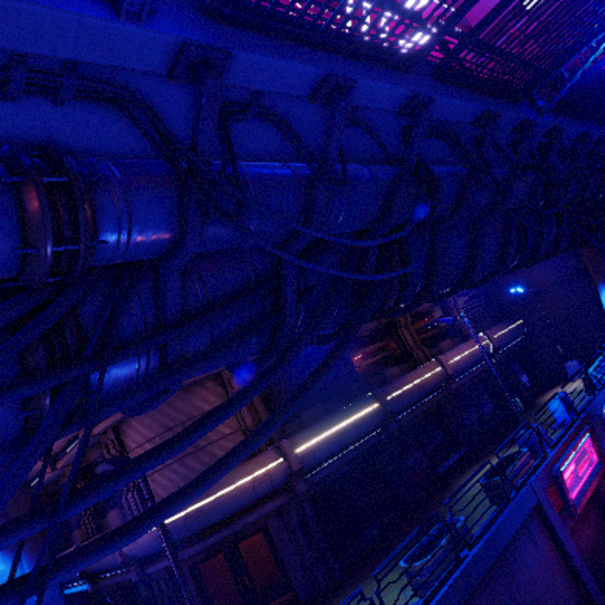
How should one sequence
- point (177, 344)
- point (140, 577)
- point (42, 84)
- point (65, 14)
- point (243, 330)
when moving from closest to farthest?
point (65, 14) < point (42, 84) < point (177, 344) < point (243, 330) < point (140, 577)

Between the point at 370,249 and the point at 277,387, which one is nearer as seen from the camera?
the point at 370,249

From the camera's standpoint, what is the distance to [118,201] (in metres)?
3.93

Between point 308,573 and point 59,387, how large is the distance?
14.1 m

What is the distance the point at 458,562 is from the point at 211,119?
39.0 feet

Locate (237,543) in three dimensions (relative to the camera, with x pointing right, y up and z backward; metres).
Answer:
(-2.00, -7.71, -16.54)

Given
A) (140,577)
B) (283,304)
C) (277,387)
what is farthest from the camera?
(277,387)

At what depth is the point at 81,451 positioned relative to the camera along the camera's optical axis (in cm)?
359

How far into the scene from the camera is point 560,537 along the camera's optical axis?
46.2 feet

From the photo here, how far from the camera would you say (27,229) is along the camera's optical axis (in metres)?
3.51

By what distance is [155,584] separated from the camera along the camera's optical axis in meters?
16.8

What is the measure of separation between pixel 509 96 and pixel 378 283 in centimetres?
389

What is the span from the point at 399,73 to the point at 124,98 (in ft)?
10.4

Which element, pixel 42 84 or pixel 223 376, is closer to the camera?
pixel 42 84

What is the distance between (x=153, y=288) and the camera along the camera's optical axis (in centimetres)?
492

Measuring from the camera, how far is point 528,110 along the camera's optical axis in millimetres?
8044

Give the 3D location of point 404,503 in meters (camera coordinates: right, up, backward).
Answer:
(4.03, -7.73, -19.22)

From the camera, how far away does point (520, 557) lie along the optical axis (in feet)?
43.4

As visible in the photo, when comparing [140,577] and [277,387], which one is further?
[277,387]

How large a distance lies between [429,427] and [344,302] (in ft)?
57.7

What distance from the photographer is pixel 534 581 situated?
43.0 feet

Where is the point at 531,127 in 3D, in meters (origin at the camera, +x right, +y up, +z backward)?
(3.96, 3.03, -8.09)

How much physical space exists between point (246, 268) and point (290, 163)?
129 cm
